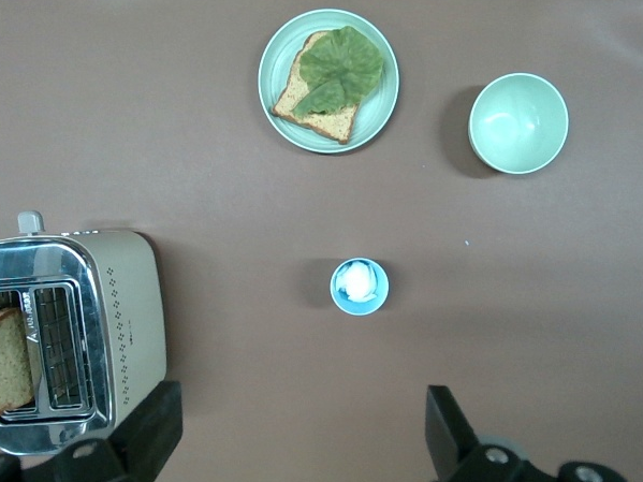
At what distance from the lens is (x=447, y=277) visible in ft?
2.074

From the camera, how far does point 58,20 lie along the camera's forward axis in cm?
61.8

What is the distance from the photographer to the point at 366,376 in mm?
645

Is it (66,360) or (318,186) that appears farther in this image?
(318,186)

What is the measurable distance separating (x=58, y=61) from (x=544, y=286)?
0.803 m

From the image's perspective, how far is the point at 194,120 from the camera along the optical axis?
0.623 m

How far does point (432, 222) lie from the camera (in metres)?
0.627

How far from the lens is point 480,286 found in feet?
2.072

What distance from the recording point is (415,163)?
62.1 cm

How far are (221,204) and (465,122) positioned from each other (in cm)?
38.4

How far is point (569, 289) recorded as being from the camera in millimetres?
629

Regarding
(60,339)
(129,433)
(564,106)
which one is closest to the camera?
(129,433)

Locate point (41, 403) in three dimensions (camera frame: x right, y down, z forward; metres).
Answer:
(-0.324, 0.188, 0.480)

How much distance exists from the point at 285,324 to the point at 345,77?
0.373 meters

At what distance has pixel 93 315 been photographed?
0.466m

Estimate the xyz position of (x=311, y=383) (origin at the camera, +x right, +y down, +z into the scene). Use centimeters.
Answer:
(-1.5, 22.4, 64.7)

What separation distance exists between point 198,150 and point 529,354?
598mm

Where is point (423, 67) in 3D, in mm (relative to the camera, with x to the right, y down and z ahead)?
(150, -256, 612)

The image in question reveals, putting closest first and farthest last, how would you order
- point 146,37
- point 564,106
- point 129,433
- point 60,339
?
point 129,433 → point 60,339 → point 564,106 → point 146,37

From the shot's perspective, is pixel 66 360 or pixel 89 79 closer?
pixel 66 360

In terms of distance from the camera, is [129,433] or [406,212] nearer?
[129,433]

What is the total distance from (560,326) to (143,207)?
66.7 centimetres

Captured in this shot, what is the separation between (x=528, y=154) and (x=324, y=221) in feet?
1.021
